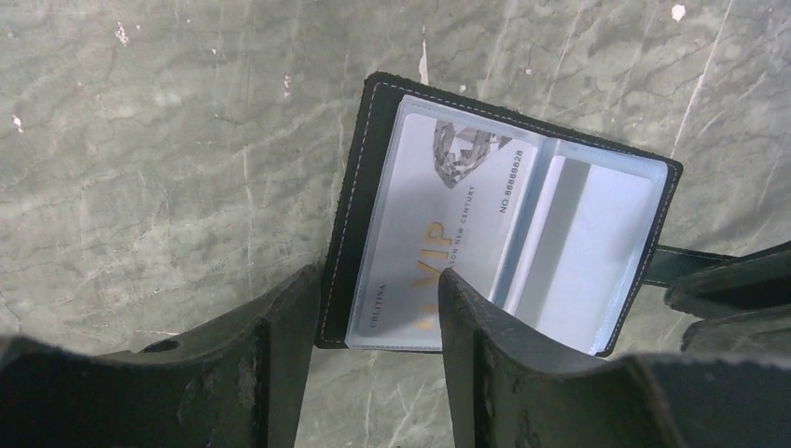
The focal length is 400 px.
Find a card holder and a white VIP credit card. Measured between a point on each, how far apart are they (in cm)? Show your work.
Card holder: at (487, 193), depth ≈ 15.4 cm
White VIP credit card: at (460, 165), depth ≈ 14.8 cm
Difference across the image ≈ 1.5 cm
Depth difference = 15.4 - 14.8 = 0.6 cm
Straight-line distance = √(difference across the image² + depth difference²) = √(1.5² + 0.6²) = 1.6 cm
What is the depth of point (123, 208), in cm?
12.7
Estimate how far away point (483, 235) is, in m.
0.159
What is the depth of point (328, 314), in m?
0.154
